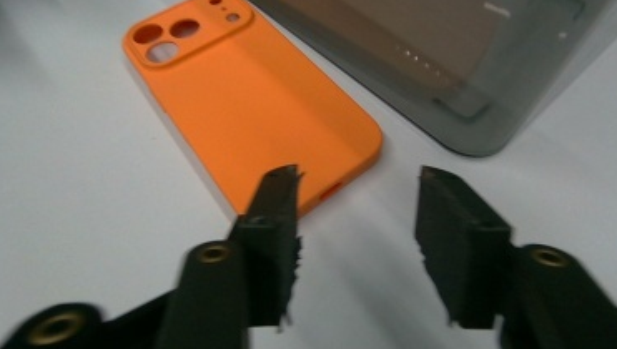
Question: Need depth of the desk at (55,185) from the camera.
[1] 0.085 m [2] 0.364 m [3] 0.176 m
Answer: [3] 0.176 m

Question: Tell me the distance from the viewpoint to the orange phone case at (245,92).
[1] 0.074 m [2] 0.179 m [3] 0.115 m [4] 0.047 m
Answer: [2] 0.179 m

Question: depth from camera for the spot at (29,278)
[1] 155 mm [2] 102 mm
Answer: [1] 155 mm

